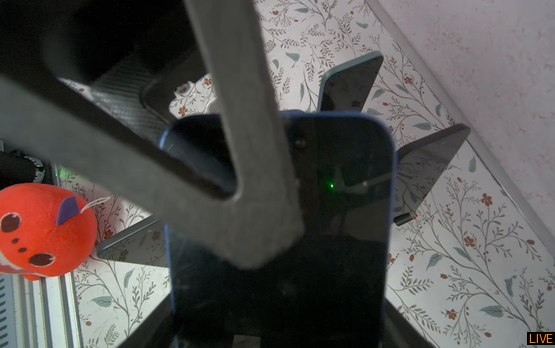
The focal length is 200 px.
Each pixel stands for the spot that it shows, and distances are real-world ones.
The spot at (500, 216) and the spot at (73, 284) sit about 69.5 cm from each other.
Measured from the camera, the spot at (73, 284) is 32.1 cm away.
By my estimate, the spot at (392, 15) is 44.9 cm from the camera.
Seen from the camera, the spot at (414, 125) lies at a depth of 37.1 cm.
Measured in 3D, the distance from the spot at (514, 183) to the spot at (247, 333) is 51.9 cm.
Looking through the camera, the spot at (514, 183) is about 35.7 cm away.
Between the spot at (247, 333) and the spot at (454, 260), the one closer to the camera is the spot at (247, 333).
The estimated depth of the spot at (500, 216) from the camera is 32.8 cm.
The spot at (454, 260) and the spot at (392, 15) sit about 47.9 cm from each other.
